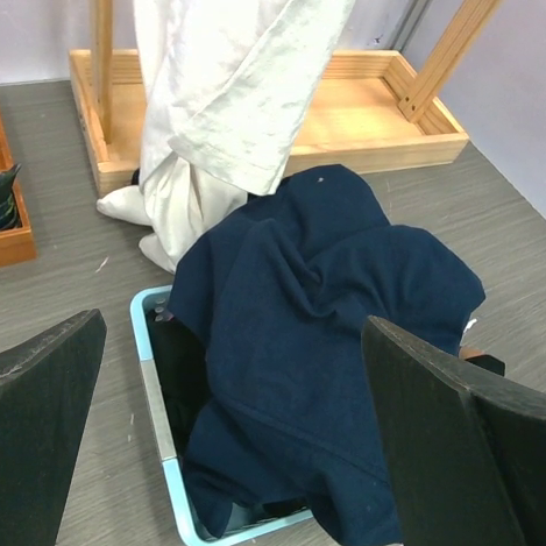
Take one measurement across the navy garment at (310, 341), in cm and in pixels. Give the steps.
Physical span ≈ 27.1 cm
Endpoints: (254, 505), (365, 182)
Span in pixels = √((365 - 254)² + (505 - 182)²) = 342 px
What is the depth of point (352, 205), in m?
0.37
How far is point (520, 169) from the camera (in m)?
0.79
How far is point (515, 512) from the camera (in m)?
0.07
